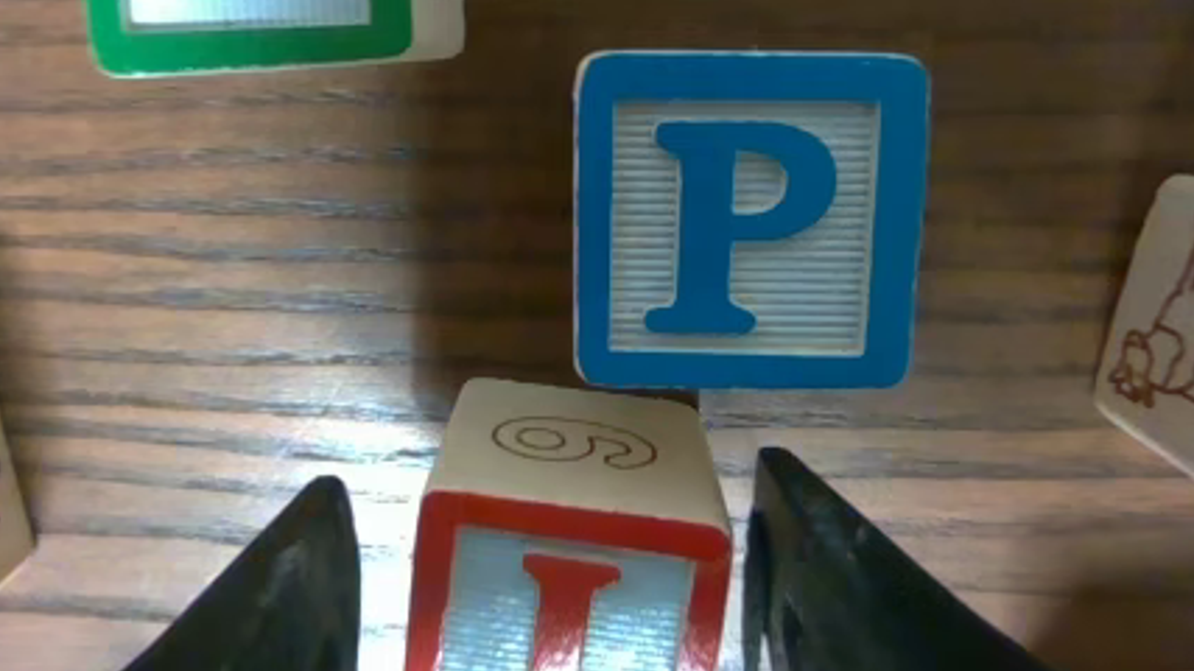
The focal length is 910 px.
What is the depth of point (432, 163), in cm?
11.2
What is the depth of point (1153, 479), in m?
0.112
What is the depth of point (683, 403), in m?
0.110
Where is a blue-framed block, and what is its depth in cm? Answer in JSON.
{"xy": [747, 146], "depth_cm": 7.8}
